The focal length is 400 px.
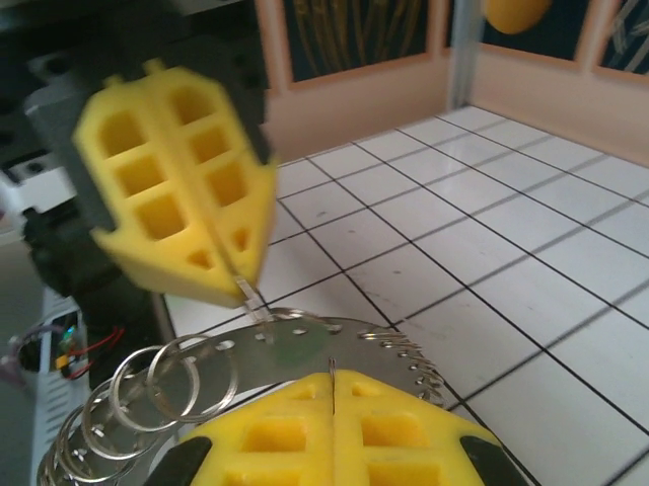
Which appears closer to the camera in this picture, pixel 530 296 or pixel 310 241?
pixel 530 296

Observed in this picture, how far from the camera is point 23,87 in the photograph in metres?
0.11

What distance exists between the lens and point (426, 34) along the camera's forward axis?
31.67 inches

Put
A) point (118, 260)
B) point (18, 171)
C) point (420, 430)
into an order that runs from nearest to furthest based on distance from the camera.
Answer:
point (420, 430)
point (118, 260)
point (18, 171)

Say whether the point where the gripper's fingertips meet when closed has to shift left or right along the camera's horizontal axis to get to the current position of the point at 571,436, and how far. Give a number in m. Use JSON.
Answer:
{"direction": "right", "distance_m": 0.189}

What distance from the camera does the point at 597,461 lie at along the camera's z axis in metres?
0.29

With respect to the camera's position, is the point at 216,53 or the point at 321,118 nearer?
the point at 216,53

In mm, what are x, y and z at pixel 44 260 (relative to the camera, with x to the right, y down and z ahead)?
(-240, 12, 340)

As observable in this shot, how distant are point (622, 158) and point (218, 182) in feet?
2.40

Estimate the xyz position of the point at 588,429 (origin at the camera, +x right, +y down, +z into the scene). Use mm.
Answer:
(207, 143, 310)

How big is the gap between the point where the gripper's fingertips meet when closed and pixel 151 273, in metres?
0.06

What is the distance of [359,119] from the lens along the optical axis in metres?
0.82

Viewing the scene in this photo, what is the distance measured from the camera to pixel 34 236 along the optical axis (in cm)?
33.6

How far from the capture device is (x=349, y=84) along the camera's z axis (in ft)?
2.55

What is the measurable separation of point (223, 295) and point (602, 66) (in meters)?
0.78

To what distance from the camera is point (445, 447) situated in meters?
0.06

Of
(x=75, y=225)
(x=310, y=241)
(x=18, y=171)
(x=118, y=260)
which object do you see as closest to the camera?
(x=118, y=260)

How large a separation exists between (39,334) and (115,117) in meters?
0.45

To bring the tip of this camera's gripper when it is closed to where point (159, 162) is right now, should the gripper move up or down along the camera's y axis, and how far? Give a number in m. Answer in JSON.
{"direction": "up", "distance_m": 0.056}

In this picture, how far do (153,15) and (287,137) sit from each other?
2.216ft

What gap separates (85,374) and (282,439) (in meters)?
0.40

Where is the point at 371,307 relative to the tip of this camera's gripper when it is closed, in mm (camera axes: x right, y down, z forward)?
(49, 30, 337)

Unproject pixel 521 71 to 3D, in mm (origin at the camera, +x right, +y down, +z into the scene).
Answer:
(384, -343, 772)

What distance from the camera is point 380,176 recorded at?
0.65 meters

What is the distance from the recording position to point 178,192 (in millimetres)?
102

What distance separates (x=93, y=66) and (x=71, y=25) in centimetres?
1.5
